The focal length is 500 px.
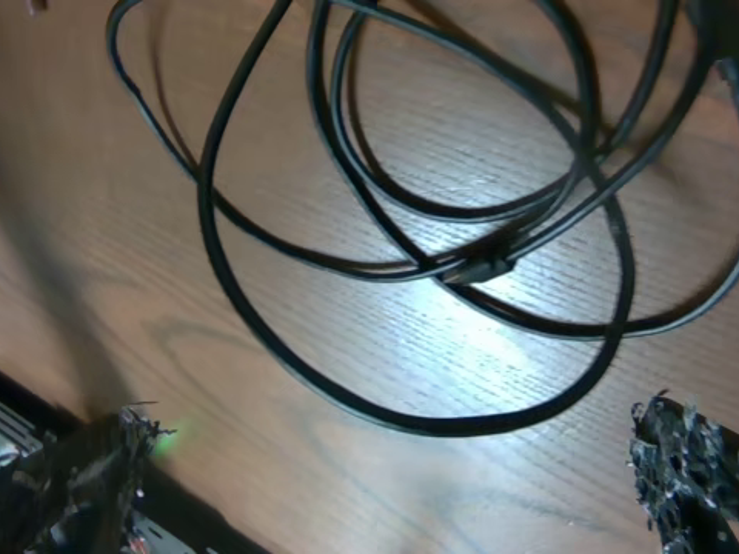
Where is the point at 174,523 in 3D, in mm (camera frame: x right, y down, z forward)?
(-159, 202, 407)

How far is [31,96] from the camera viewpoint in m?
0.297

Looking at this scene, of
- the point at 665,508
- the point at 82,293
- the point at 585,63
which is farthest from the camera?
the point at 82,293

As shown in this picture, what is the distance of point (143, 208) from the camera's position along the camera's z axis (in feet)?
0.962

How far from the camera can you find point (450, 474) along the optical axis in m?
0.270

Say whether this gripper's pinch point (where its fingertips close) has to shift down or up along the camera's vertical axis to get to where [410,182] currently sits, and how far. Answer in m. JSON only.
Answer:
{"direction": "up", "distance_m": 0.074}

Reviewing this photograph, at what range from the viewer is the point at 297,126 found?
8.80 inches

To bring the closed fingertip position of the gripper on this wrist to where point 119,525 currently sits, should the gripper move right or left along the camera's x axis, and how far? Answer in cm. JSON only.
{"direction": "left", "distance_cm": 4.6}

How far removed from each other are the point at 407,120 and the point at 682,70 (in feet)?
0.311

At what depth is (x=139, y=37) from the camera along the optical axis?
0.797 ft

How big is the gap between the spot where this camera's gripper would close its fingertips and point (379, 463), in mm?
212

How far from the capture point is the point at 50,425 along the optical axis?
1.501 feet

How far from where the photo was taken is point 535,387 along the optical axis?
225 millimetres

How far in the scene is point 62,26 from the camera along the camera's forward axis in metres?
0.263

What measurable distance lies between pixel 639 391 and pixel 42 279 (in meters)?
0.402

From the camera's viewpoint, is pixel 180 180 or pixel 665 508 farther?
pixel 180 180

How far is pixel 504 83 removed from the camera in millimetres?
178

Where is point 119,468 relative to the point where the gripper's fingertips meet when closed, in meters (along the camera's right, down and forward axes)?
(-0.046, 0.000, -0.004)

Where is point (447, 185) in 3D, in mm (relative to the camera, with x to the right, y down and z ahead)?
(32, -37, 204)

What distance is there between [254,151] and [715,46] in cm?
18.3

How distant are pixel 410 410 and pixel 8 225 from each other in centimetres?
32.6

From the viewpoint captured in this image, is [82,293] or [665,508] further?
[82,293]

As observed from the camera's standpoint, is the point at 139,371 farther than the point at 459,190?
Yes

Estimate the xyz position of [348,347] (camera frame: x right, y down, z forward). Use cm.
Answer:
(-1.1, 3.7, 26.5)

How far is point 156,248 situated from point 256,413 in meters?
0.122

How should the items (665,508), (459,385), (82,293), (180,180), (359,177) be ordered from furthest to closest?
(82,293), (180,180), (459,385), (359,177), (665,508)

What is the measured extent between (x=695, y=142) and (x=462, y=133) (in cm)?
7.8
